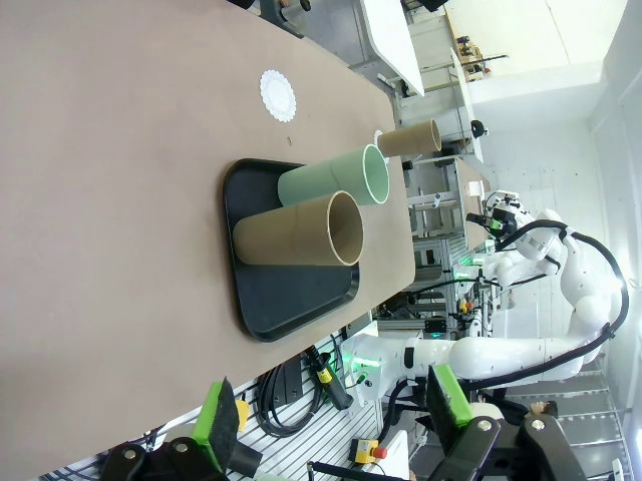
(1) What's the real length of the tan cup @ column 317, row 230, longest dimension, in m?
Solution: 0.17 metres.
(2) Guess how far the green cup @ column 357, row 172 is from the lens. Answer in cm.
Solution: 48 centimetres.
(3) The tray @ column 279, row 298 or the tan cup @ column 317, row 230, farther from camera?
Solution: The tray.
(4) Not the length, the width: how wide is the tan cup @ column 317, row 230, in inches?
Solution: 3 inches.
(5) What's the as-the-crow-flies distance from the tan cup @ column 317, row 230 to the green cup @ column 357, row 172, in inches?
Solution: 5 inches.
